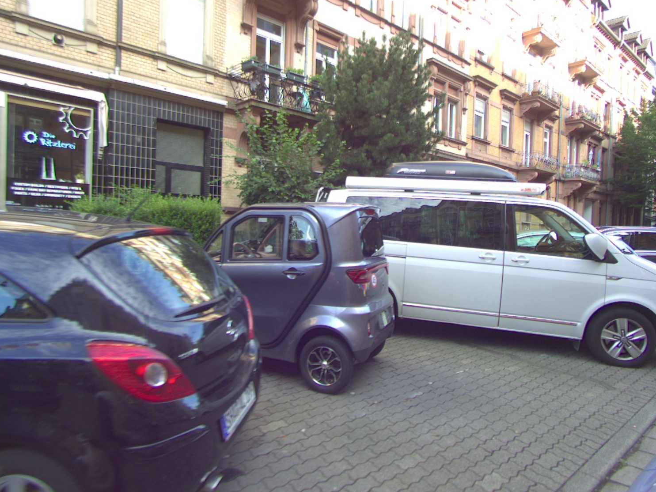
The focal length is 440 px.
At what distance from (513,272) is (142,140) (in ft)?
29.4

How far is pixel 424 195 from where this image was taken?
580cm

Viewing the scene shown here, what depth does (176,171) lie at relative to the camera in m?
11.5

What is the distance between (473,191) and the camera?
5.75m

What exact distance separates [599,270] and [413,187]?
237cm

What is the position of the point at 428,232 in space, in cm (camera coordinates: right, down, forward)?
(129, -17, 564)

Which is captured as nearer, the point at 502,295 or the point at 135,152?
the point at 502,295

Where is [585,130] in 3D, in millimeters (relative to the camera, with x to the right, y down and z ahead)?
(17650, -7611, 30160)

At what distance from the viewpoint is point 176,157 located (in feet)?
37.7

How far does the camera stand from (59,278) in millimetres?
2626

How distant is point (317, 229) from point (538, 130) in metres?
25.9

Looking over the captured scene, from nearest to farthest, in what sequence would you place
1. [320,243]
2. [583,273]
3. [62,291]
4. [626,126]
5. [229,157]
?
[62,291]
[320,243]
[583,273]
[229,157]
[626,126]

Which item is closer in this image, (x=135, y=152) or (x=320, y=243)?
(x=320, y=243)

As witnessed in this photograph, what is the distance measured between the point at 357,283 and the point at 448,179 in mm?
2563

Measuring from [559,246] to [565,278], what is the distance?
0.53m

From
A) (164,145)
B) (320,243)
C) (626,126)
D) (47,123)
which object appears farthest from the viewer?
(626,126)

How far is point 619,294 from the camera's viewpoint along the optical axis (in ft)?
16.8

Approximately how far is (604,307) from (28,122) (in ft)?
50.8

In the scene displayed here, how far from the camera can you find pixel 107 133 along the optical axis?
10150 mm

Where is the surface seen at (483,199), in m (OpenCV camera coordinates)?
(1.96, -0.56, 5.56)

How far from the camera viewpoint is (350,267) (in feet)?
12.6

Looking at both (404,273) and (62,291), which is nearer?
(62,291)

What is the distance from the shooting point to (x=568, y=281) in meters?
5.27
